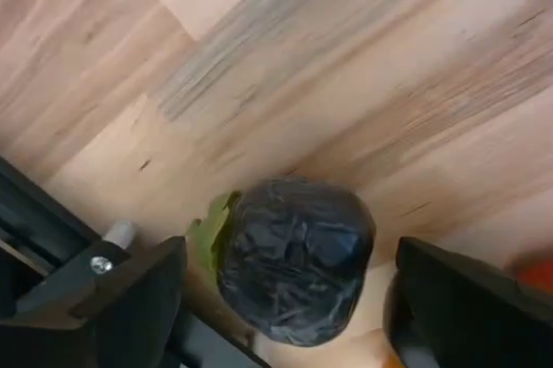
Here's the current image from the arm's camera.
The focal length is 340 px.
Give the vertical distance between the gripper's pointing direction and the dark purple fruit at <293, 274> in the hand-mounted camera view. (Unit: cm) 0.5 cm down
How far to the left or right of where the gripper is pointing is the dark purple fruit at <293, 274> (cm)? 0.2 cm to the left
